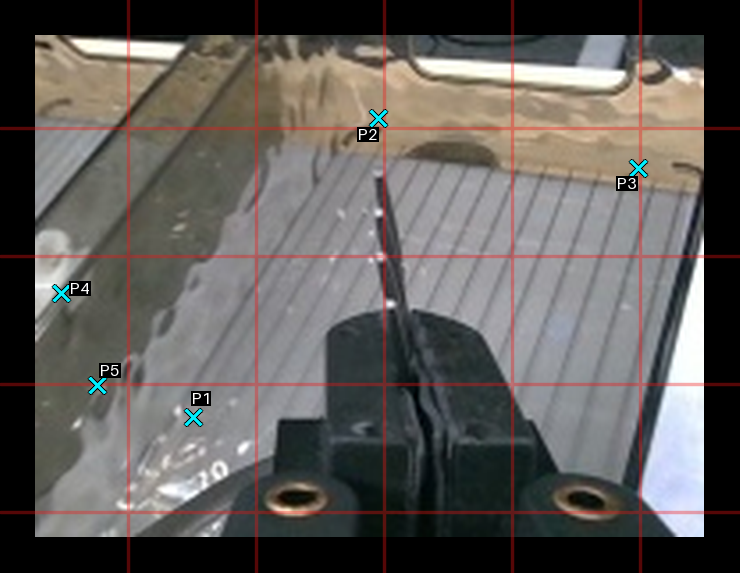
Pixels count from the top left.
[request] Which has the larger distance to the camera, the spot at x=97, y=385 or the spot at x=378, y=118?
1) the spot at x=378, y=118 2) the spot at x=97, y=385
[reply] 1) the spot at x=378, y=118
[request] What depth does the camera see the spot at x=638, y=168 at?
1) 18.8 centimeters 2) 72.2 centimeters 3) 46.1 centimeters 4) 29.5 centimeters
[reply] 4) 29.5 centimeters
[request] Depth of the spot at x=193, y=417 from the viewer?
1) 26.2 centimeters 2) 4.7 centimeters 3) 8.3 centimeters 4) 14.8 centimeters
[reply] 1) 26.2 centimeters
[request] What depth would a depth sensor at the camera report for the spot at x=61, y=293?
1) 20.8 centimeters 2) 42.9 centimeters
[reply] 1) 20.8 centimeters
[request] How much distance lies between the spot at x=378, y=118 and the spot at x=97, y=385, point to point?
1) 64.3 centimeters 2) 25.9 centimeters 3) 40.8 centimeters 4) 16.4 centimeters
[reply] 4) 16.4 centimeters
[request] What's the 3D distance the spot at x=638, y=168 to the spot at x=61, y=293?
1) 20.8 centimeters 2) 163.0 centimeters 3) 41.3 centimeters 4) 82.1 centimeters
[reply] 1) 20.8 centimeters
